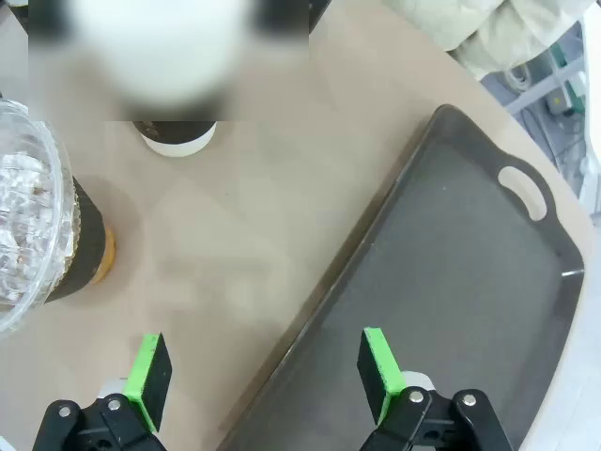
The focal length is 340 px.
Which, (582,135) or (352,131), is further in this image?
(582,135)

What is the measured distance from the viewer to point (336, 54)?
11.77 inches

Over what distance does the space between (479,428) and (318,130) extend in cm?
25.4

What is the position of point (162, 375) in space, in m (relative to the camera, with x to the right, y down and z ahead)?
(-0.052, 0.053, 0.113)

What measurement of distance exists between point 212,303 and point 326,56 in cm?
24.4

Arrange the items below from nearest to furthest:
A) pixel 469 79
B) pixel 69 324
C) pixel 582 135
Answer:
1. pixel 69 324
2. pixel 469 79
3. pixel 582 135

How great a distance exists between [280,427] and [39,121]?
0.247 m

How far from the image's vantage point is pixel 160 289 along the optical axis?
229mm

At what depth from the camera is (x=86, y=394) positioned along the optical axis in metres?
0.201

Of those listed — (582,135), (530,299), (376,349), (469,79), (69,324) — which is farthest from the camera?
(582,135)

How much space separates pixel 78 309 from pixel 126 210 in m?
0.084

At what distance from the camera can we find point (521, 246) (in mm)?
320

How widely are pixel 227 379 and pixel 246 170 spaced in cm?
15.9

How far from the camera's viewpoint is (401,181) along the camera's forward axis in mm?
261

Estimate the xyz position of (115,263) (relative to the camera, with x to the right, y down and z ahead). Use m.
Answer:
(-0.135, 0.022, 0.223)

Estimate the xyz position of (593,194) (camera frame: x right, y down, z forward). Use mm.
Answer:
(1890, -251, 1590)

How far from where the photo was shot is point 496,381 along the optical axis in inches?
11.34

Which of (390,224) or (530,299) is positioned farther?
(530,299)

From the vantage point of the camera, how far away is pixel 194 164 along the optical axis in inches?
9.80

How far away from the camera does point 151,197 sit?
23.7 cm

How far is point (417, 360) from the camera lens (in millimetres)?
268

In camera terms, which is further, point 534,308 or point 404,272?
point 534,308

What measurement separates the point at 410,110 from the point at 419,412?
0.297 m
